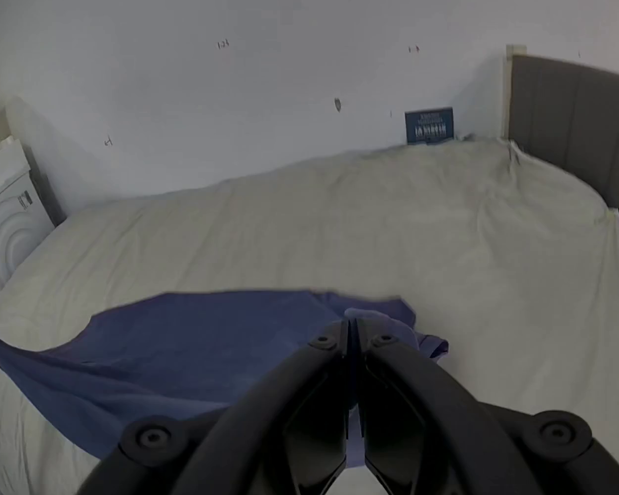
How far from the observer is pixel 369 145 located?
2.992 ft

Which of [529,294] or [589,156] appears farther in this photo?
[589,156]

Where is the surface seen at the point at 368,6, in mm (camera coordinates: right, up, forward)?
(152, 722, 616)

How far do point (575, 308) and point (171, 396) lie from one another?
57.7 cm

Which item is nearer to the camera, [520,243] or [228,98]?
[520,243]

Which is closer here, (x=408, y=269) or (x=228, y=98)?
(x=408, y=269)

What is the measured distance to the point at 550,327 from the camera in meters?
0.273

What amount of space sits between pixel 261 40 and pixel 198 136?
409 mm

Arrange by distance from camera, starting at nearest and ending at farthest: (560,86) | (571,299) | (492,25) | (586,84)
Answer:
(571,299)
(586,84)
(560,86)
(492,25)

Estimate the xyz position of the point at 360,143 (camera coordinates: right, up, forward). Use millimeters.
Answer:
(171, 359, 910)

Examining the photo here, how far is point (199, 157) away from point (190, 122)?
0.139 metres

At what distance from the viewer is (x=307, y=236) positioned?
58.1cm

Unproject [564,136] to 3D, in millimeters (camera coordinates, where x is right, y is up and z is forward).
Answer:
(608, 246, 440)

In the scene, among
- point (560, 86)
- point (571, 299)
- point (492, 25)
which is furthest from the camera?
point (492, 25)

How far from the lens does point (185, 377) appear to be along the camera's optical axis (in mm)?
364

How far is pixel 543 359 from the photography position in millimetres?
251

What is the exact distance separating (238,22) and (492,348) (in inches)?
40.60

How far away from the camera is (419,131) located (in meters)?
0.857

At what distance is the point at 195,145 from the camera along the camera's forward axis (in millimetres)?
957

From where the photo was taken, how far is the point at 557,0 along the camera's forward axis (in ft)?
1.427

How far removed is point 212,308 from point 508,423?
0.478 metres

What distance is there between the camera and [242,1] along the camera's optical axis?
631 mm

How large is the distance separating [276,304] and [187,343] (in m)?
0.160
